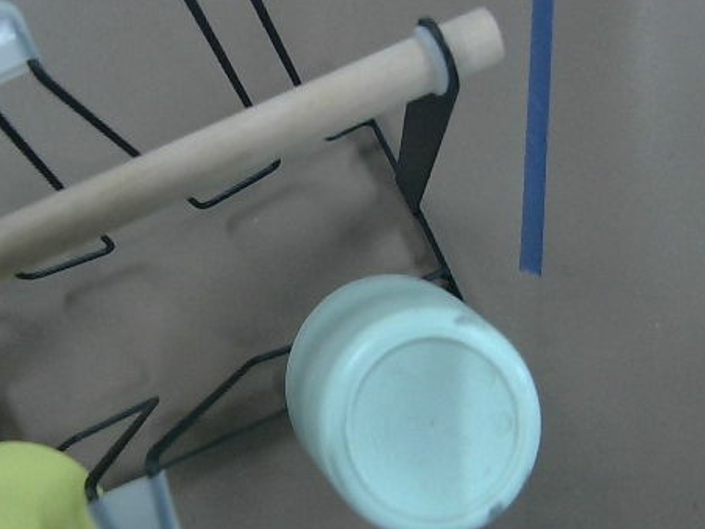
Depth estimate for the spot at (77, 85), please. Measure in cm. In camera coordinates, the spot at (77, 85) has a depth of 35.5 centimetres.
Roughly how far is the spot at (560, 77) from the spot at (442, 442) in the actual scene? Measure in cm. A string stretched from the spot at (560, 77) to the spot at (442, 442) would measure 22.9 centimetres.
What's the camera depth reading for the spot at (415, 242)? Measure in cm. Seen from the camera, the spot at (415, 242) lies at a depth of 34.6 centimetres.
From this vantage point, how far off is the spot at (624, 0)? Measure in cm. The distance from the camera to the spot at (624, 0) comes out to 35.9 centimetres.
